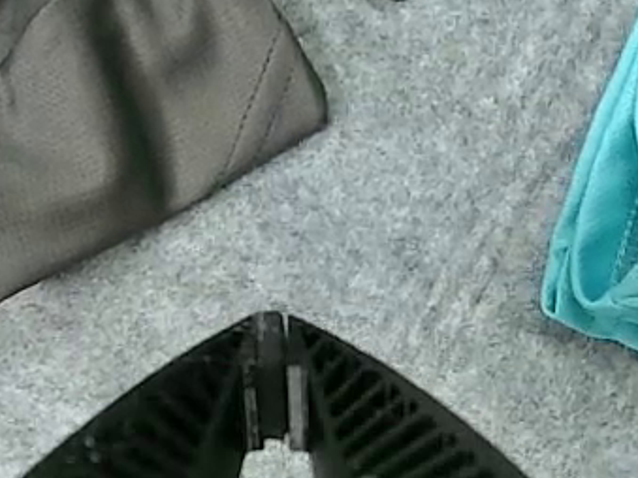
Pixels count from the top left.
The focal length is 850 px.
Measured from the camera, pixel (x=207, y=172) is 0.19 m away.
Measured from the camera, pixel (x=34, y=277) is 0.19 m away.
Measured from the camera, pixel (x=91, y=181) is 0.18 m away.
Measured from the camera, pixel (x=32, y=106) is 0.18 m away.
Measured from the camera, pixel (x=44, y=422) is 0.22 m away.
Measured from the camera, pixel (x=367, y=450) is 0.11 m away.
